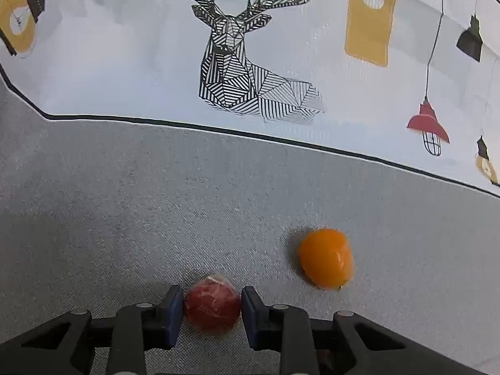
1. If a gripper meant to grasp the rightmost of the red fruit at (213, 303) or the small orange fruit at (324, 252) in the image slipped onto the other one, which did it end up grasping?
The red fruit
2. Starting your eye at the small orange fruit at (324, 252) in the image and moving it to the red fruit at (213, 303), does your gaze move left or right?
Left
